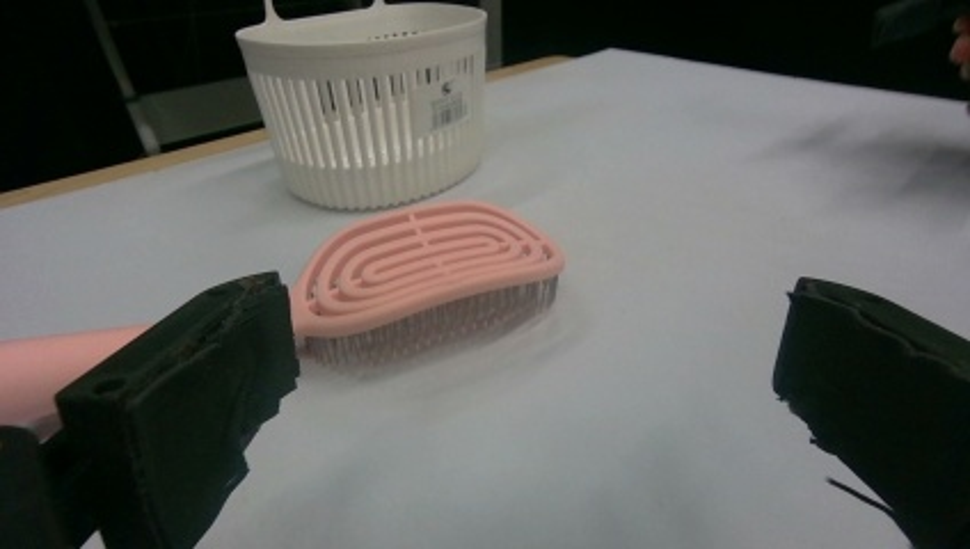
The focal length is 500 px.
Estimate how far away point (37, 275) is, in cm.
26.2
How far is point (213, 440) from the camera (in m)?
0.066
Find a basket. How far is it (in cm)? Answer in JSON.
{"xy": [369, 74], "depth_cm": 26.4}
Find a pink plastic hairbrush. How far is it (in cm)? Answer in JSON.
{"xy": [442, 268], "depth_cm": 20.1}
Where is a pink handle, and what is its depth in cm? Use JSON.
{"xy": [42, 360], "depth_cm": 16.4}
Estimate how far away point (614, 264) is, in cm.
26.2
